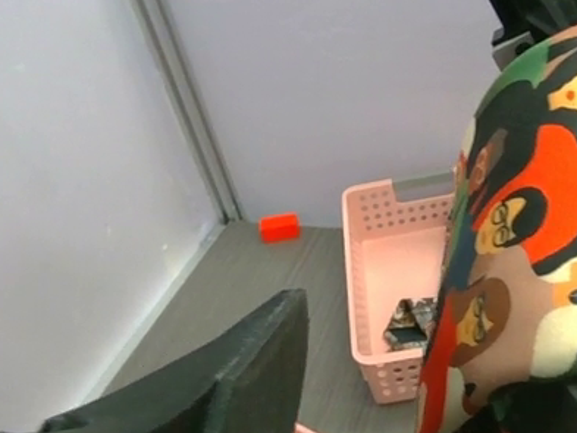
| estimated 3D distance, the point at column 561, row 326 to the point at column 107, row 57 | 30.6 inches |
| shallower of the point at column 561, row 326 and the point at column 107, row 57 | the point at column 561, row 326 |
| depth to the point at column 137, row 292 | 33.5 inches |
| additional distance the point at column 269, row 5 beyond the point at column 476, row 298 | 26.6 inches |
| true distance the point at column 476, row 298 to the point at column 93, row 103 | 29.0 inches |
